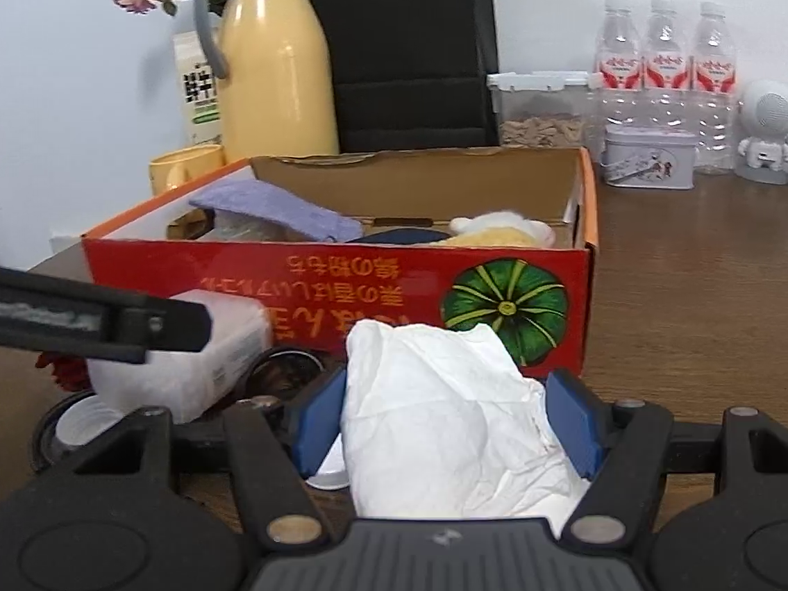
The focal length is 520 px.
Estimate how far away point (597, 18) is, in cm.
62.4
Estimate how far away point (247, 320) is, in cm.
24.7
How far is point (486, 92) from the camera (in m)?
0.60
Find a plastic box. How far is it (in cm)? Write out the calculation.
Location: (538, 107)
Edge pixels: (496, 117), (599, 115)
Apparent span = sqrt((599 - 496)^2 + (117 - 115)^2) = 103 px
True span: about 12.3 cm
Distance from the camera = focal length * true span / apparent span = 520 * 12.3 / 103 = 62.1 cm
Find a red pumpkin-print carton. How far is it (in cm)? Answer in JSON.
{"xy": [530, 295], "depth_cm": 23.1}
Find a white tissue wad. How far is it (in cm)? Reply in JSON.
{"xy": [446, 430], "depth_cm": 11.8}
